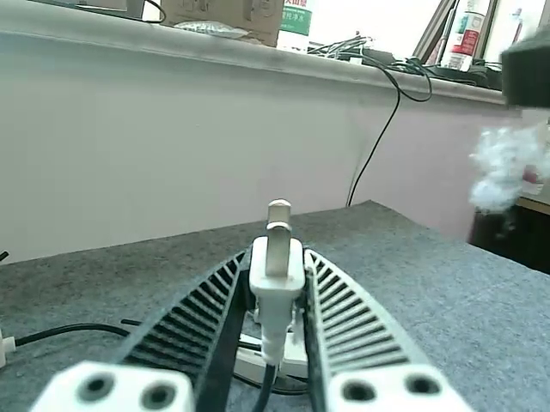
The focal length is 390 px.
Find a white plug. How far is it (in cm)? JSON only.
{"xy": [278, 278], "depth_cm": 11.4}
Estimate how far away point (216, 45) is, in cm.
49.3
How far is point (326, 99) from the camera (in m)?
0.670
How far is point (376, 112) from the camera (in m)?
0.759
